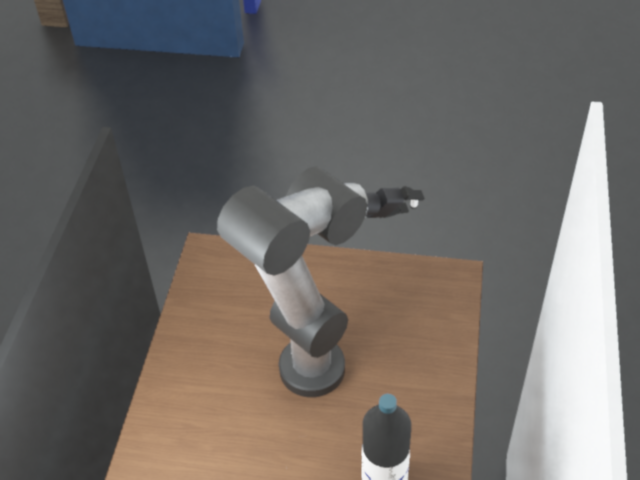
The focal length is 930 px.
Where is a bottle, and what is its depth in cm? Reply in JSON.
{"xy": [386, 441], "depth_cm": 162.4}
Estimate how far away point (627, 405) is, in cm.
298.0
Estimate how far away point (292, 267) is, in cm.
163.9
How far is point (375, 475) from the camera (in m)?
1.72
